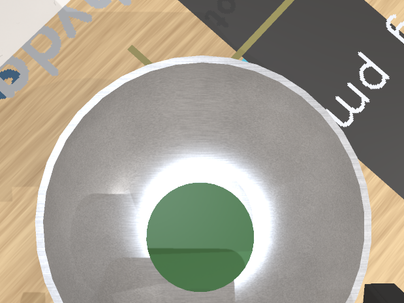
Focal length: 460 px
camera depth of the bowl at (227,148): 22.6 centimetres
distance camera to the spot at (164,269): 17.1 centimetres
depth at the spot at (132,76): 18.9 centimetres
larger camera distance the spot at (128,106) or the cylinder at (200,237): the spot at (128,106)
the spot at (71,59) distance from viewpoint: 23.1 centimetres
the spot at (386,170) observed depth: 23.7 centimetres
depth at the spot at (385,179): 23.6 centimetres
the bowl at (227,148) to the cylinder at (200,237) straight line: 6.3 centimetres
